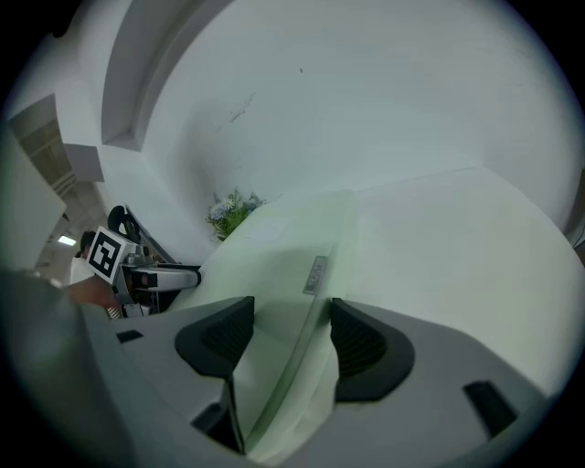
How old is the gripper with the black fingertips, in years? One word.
Unknown
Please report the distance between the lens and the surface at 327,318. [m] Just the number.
0.094
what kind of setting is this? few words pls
indoors, by a plain white wall
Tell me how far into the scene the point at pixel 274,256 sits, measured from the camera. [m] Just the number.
0.128
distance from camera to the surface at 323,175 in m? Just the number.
0.300
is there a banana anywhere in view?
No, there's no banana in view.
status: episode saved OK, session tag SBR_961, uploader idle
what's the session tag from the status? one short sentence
The session tag is SBR_961.
